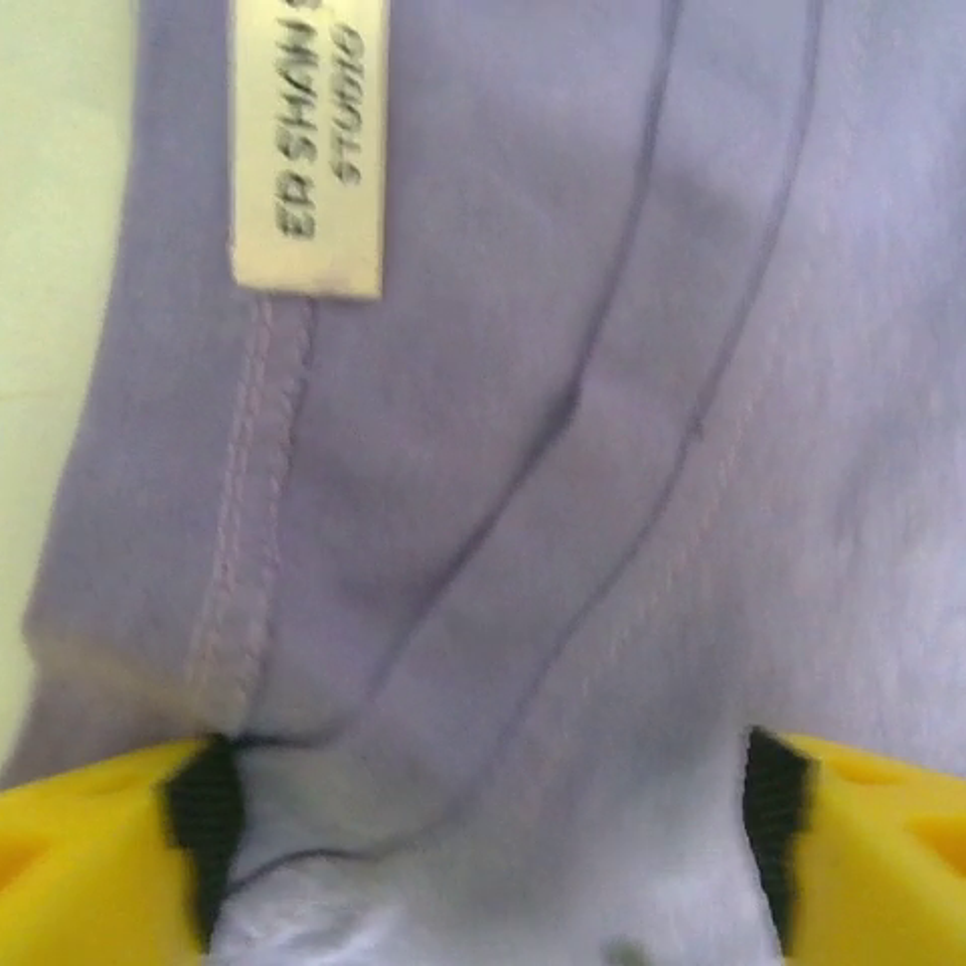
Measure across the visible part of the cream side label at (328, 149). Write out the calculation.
Actual span: about 1.7 cm
Edge pixels: (235, 148), (386, 150)
Span in the image = sqrt((386 - 235)^2 + (150 - 148)^2) = 151 px
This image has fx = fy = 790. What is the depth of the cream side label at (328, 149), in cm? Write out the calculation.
Depth = focal length * actual span / span in the image = 790 * 1.7 / 151 = 8.9 cm
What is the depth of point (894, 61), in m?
0.099
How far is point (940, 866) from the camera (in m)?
0.061
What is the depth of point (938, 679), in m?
0.107
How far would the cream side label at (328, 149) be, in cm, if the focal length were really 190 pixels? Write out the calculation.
Depth = focal length * actual span / span in the image = 190 * 1.7 / 151 = 2.1 cm
